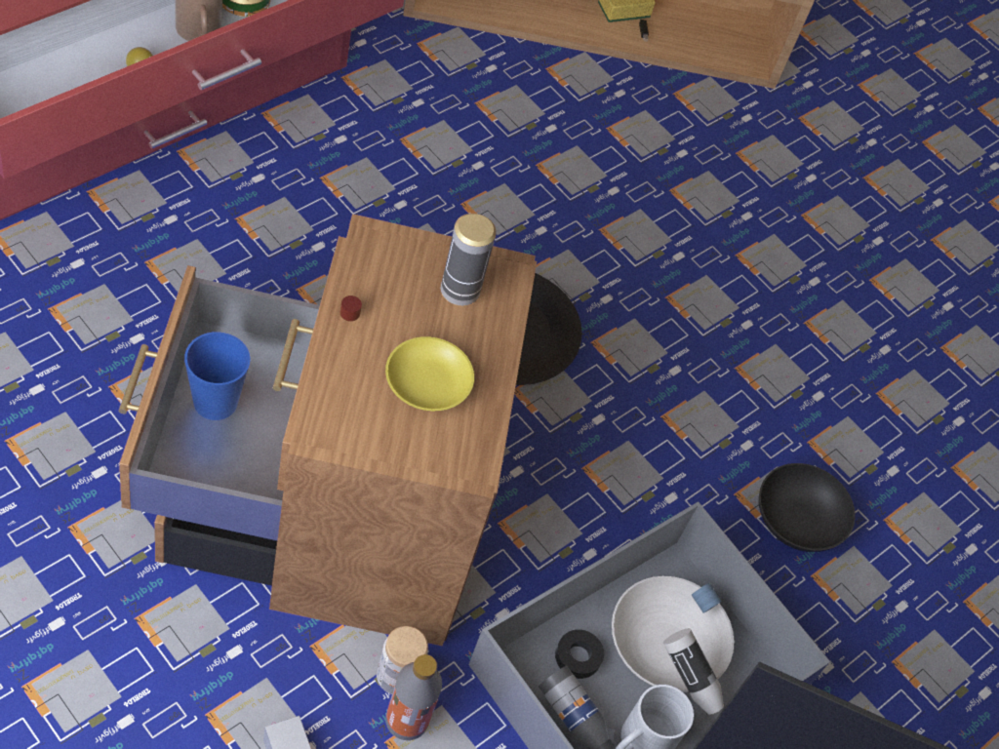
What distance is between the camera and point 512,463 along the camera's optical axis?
244.2cm

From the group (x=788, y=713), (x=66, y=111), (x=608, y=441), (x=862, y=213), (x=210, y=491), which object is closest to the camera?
(x=788, y=713)

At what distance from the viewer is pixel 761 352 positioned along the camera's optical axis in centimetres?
265.5

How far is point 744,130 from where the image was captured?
9.682 feet

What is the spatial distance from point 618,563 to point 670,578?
8.8cm

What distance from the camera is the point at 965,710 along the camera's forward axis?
7.665 ft

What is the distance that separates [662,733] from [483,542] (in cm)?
38.8

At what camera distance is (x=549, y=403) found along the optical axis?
251.9 cm

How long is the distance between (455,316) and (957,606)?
3.200 feet

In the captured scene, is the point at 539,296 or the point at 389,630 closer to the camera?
the point at 389,630

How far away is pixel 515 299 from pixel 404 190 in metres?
0.71

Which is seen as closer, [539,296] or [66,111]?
[66,111]

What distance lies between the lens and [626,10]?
9.885 feet

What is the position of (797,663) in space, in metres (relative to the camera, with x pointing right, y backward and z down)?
(0.435, -2.269, 0.422)

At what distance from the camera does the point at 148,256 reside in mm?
2545

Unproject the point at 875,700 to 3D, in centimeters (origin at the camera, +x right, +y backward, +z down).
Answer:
(56.1, -231.9, 48.6)

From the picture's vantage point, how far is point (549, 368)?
254.3cm
